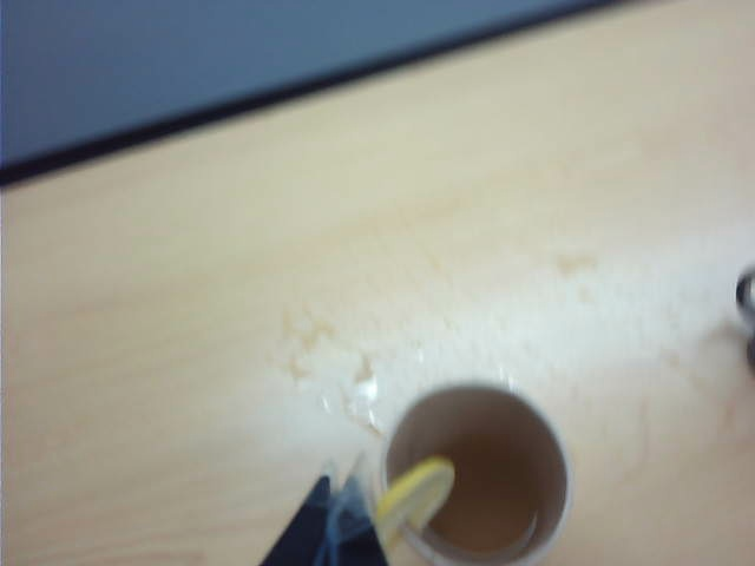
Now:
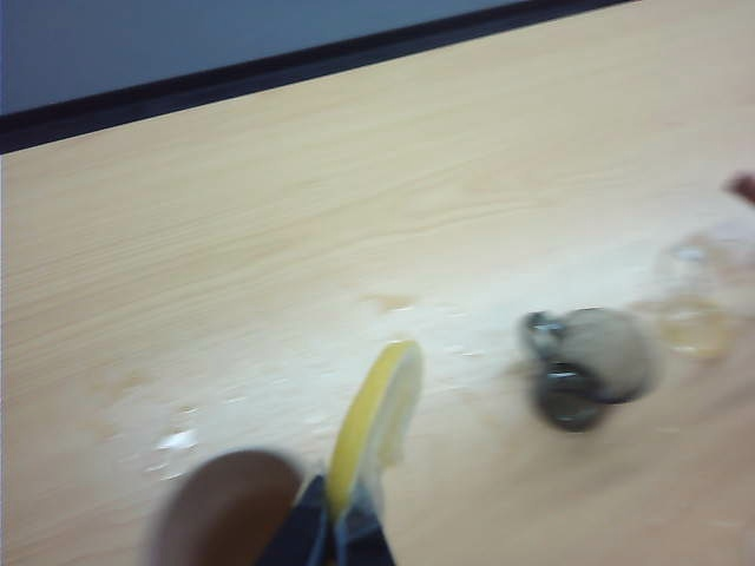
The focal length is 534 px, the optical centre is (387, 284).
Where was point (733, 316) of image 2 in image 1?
out of view
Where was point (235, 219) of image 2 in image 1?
[406, 183]
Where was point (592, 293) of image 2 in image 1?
out of view
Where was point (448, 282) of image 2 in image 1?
[637, 243]
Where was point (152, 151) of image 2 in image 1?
[325, 123]
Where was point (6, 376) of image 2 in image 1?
[209, 323]
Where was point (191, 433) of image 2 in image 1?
[379, 381]
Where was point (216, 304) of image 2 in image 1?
[393, 263]
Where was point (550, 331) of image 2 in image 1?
out of view
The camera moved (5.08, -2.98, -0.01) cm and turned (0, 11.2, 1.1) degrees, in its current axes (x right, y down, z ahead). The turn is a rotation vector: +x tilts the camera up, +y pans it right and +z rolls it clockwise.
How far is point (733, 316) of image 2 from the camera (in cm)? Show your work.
Same point in image 1: out of view, so can't triangulate
Estimated depth ≈ 38.5 cm
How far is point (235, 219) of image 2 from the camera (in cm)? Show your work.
Same point in image 1: (406, 183)
Lens distortion: small
Corrected for the turn = (406, 183) rotated by (0, -11.2, -1.1) degrees = (299, 182)
Disparity in x = 299 - 235 = 64 px
Pixels from centre = 299 - 387 = -88 px
Depth = (focal length · move right - pixels from centre · move ahead) / disparity = (534 · 5.08 - (-88) · (-0.01)) / 64 = (2712.72 - 0.88) / 64 = 2711.84 / 64 = 42.4 cm
